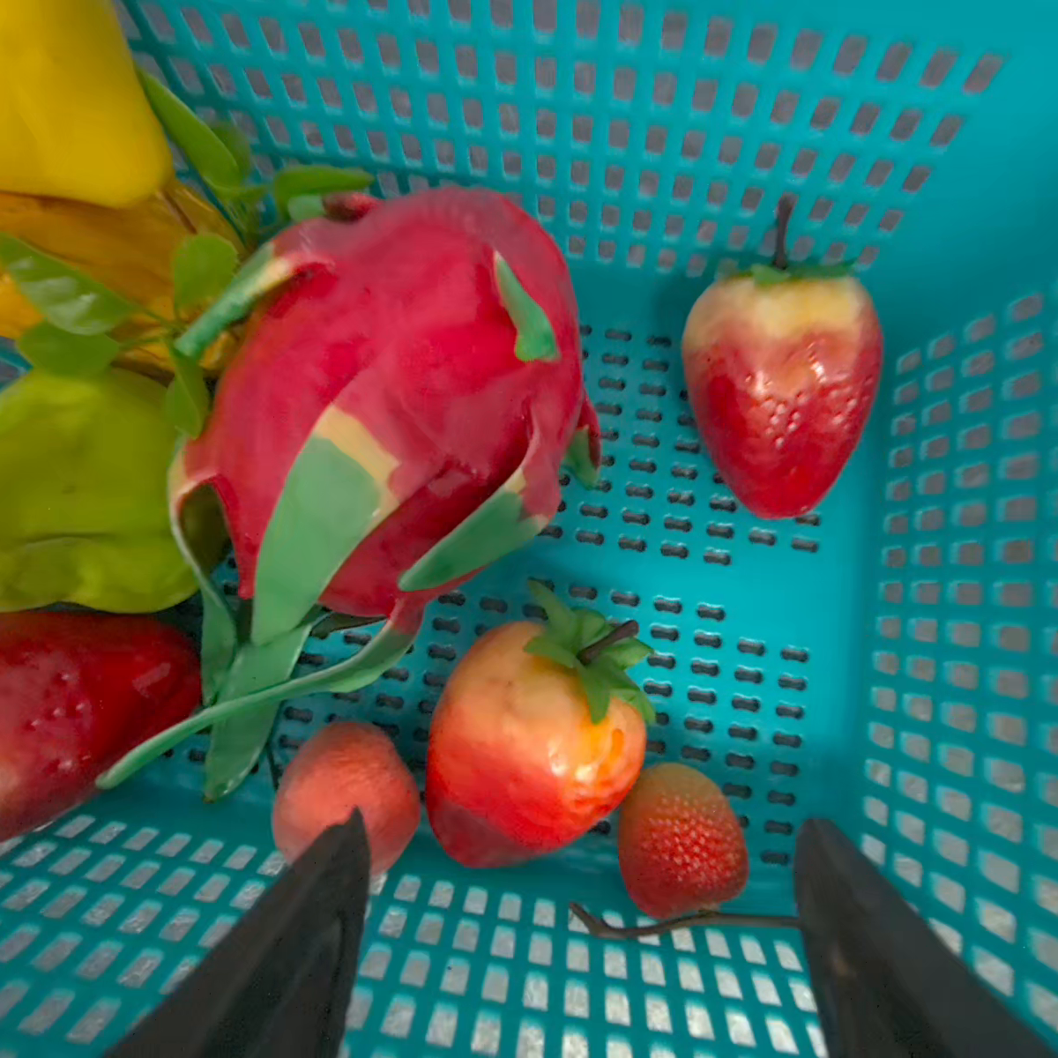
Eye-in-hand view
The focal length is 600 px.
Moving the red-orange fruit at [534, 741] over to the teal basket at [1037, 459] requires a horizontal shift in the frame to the right.
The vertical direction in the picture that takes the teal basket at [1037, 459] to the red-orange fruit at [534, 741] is down.
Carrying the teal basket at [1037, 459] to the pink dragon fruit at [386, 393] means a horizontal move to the left in the frame.
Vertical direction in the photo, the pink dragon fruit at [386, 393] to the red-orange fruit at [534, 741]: down.
